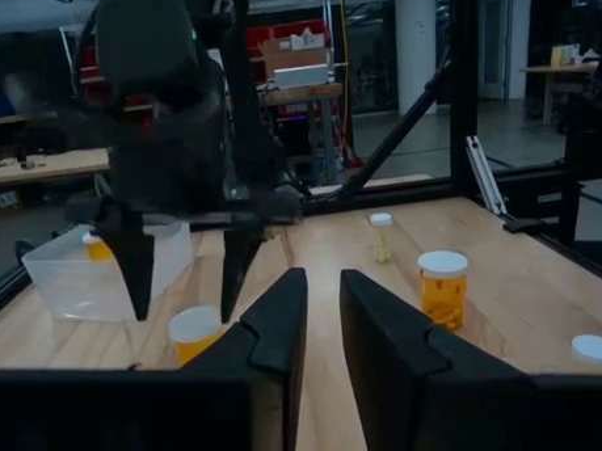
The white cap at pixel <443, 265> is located 31.5 centimeters from the end effector's fingertips.
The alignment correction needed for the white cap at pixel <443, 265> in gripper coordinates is 13.1 centimeters right and 12.0 centimeters down.
